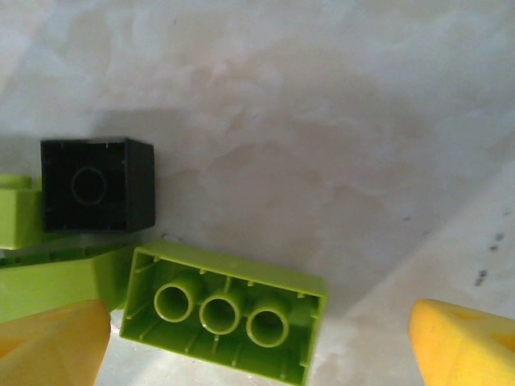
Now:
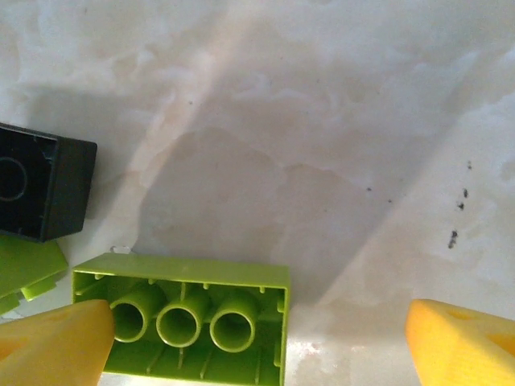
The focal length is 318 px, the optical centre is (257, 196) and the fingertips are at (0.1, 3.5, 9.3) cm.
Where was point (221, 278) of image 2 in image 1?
[265, 278]
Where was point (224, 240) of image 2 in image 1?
[266, 244]
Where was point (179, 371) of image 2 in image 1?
[213, 356]
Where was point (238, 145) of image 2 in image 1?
[293, 160]
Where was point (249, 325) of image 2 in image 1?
[281, 325]
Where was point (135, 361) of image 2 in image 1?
[175, 340]
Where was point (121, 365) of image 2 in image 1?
[162, 341]
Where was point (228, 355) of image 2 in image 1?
[258, 349]
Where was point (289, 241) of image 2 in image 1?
[325, 254]
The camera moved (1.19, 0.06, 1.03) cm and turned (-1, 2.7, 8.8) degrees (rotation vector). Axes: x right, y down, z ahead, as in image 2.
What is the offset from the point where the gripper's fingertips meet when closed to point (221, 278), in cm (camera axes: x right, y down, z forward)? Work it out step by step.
Same point in image 1: (265, 278)
Lens distortion: small
With the camera's turn undone = (265, 278) rotated by (1, -2.7, -8.8) degrees = (262, 271)
Parallax in x = 262 - 221 = 41 px
Pixels from centre = 262 - 257 = 5 px
Depth = (focal length × move right - pixels from centre × move ahead) / parallax = (318 × 1.19 - 5 × 1.03) / 41 = (378.42 - 5.15) / 41 = 373.27 / 41 = 9.1 cm
Right of the camera = (x - centre x) × depth / focal length = (221 - 257) × 9.1 / 318 = -1.0 cm
Down from the camera = (y - centre y) × depth / focal length = (278 - 196) × 9.1 / 318 = 2.3 cm
Offset = (right, down, depth) - fingertips = (-1.0, 2.3, 9.1) - (0.1, 3.5, 9.3) = (-1.1, -1.2, -0.2) cm
Between the fingers? maybe
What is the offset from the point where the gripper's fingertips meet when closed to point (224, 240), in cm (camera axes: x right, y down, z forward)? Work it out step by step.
Same point in image 1: (266, 244)
Lens distortion: small
With the camera's turn undone = (266, 244) rotated by (1, -2.7, -8.8) degrees = (258, 238)
Parallax in x = 258 - 224 = 34 px
Pixels from centre = 258 - 257 = 1 px
Depth = (focal length × move right - pixels from centre × move ahead) / parallax = (318 × 1.19 - 1 × 1.03) / 34 = (378.42 - 1.03) / 34 = 377.39 / 34 = 11.1 cm
Right of the camera = (x - centre x) × depth / focal length = (224 - 257) × 11.1 / 318 = -1.2 cm
Down from the camera = (y - centre y) × depth / focal length = (240 - 196) × 11.1 / 318 = 1.5 cm
Offset = (right, down, depth) - fingertips = (-1.2, 1.5, 11.1) - (0.1, 3.5, 9.3) = (-1.3, -2.0, 1.8) cm
Between the fingers? no
